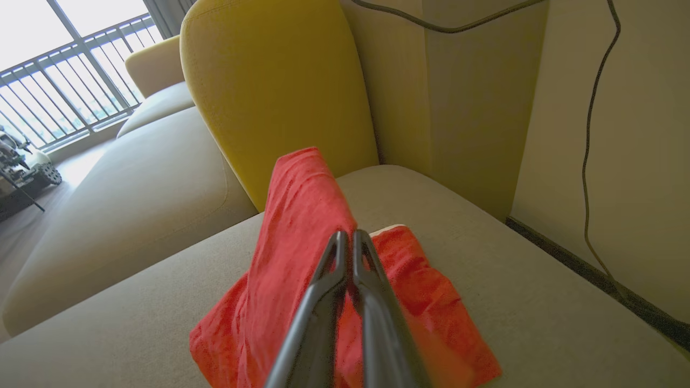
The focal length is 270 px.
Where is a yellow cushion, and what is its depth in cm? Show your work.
Pixel: (271, 68)
Edges: (202, 116), (357, 53)
Apparent size = sqrt((357 - 202)**2 + (116 - 53)**2) = 167 px
True size ~ 29.0 cm
Depth = focal length * true size / apparent size = 270 * 29.0 / 167 = 46.9 cm
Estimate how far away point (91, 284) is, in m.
0.502
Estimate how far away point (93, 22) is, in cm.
256.3
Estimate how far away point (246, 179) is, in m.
0.544
